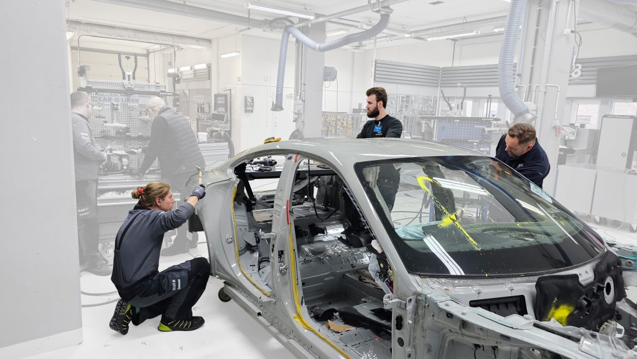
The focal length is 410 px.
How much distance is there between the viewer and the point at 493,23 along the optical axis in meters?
8.01

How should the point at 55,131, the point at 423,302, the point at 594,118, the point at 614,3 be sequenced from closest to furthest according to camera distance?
the point at 423,302, the point at 55,131, the point at 614,3, the point at 594,118

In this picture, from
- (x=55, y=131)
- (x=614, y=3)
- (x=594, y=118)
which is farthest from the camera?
(x=594, y=118)

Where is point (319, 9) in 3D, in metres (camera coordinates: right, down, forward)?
(0.02, -3.19, 7.70)

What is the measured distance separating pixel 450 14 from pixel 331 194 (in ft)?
19.7

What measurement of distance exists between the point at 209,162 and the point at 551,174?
463 cm

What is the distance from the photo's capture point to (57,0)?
2549 millimetres

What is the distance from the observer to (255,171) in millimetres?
3797

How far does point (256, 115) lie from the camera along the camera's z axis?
10.3 metres

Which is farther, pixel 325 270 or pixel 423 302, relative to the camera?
pixel 325 270

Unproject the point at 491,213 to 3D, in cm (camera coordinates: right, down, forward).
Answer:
(94, 19, 222)

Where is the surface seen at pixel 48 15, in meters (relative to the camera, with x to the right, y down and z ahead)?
(-1.67, -1.02, 2.54)

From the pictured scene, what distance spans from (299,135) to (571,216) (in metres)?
6.26

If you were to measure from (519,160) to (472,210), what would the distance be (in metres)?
1.47

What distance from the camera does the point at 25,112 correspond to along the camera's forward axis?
2.53 metres

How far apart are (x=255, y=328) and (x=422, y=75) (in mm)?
8415

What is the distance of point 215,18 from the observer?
7438mm

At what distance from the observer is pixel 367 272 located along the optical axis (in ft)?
9.95

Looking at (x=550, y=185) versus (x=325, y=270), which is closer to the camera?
(x=325, y=270)

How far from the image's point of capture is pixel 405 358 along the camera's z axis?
1.69 m

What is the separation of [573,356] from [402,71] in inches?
355

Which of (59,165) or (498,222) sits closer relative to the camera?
(498,222)

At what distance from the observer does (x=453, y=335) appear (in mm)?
1586
